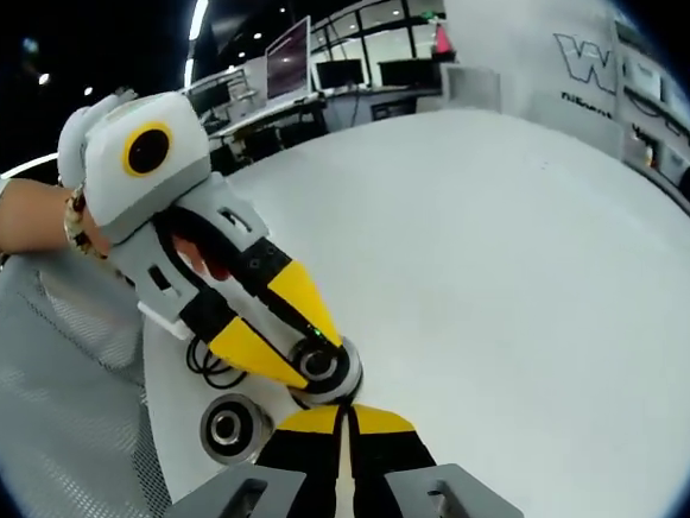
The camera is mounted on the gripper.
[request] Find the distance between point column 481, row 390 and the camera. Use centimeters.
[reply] 10.7
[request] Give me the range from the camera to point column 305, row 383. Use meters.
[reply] 0.108
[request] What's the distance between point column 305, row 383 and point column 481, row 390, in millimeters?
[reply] 93
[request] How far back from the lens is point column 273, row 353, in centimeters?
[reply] 10.5
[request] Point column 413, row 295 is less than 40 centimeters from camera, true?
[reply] Yes
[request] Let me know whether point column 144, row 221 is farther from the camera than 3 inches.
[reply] Yes
